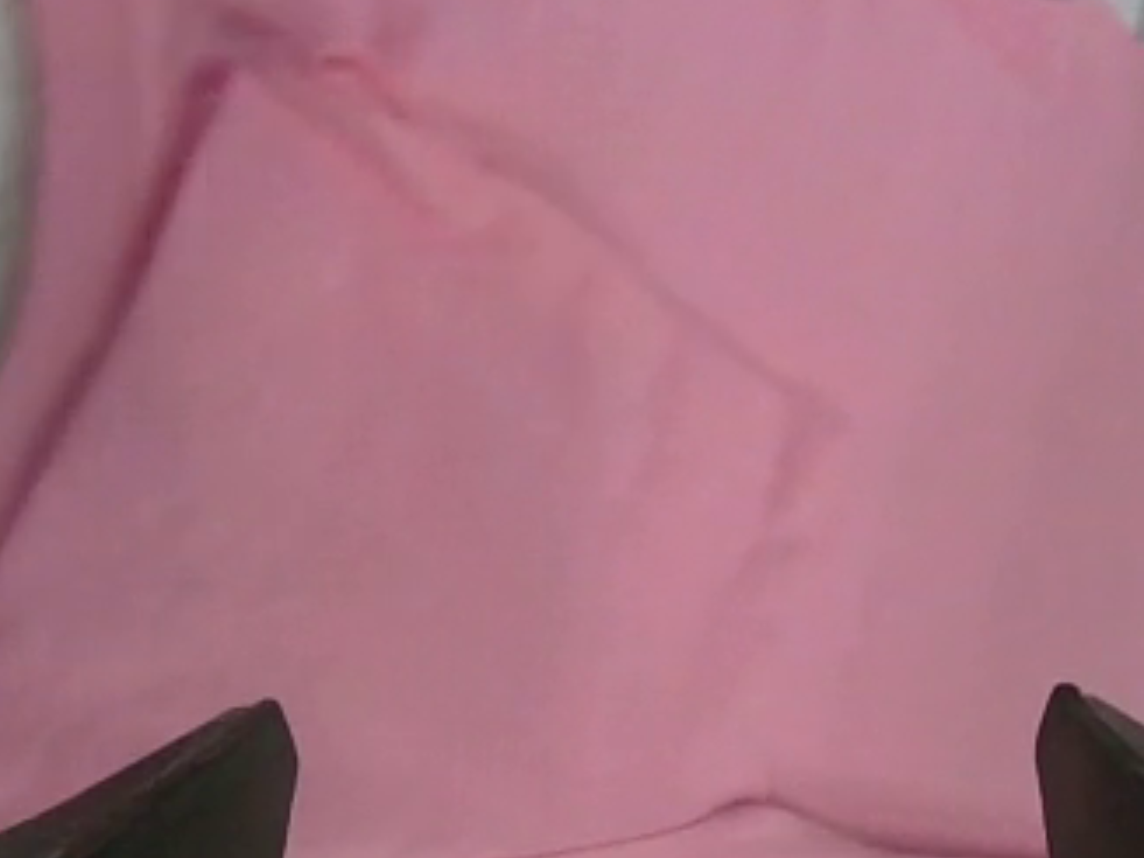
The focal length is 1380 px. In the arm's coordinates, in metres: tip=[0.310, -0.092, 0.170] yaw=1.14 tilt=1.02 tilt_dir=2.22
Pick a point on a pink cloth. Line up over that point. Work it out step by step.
Pink cloth: pixel (641, 341)
Spot straight below the gripper: (197, 637)
Gap right in the image: about 0.107 m
Gap up in the image: about 0.066 m
Image right, in the arm's axes = (cos(yaw), sin(yaw)) = (cos(1.14), sin(1.14)) = (0.418, 0.909)
Image up, in the arm's axes = (-sin(yaw), cos(yaw)) = (-0.909, 0.418)
Move = gap right * image right + gap up * image up = 0.107 * (0.418, 0.909) + 0.066 * (-0.909, 0.418) = (-0.015, 0.125) m
New position = tip + move = (0.310, -0.092) + (-0.015, 0.125) = (0.295, 0.033) m
Distance to move = sqrt((-0.015)^2 + 0.125^2) = 0.126 m
Already lined up (within 0.02 m)? 0.126 >= 0.02, so no
